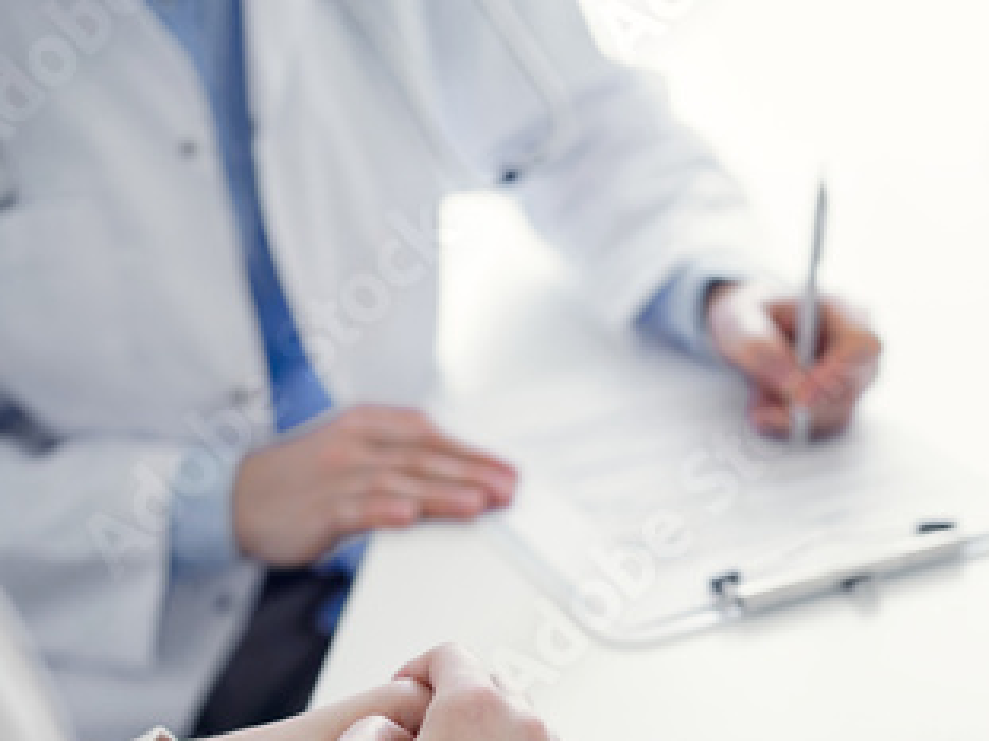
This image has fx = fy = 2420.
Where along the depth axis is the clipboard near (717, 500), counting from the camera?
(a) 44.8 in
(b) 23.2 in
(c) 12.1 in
(a) 44.8 in
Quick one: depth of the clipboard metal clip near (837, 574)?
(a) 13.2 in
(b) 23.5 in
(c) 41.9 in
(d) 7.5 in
(c) 41.9 in
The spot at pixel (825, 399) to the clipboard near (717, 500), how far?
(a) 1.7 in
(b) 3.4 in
(b) 3.4 in
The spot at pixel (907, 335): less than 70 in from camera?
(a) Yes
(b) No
(a) Yes
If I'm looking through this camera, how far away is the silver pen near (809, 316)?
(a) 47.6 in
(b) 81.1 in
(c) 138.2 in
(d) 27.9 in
(a) 47.6 in
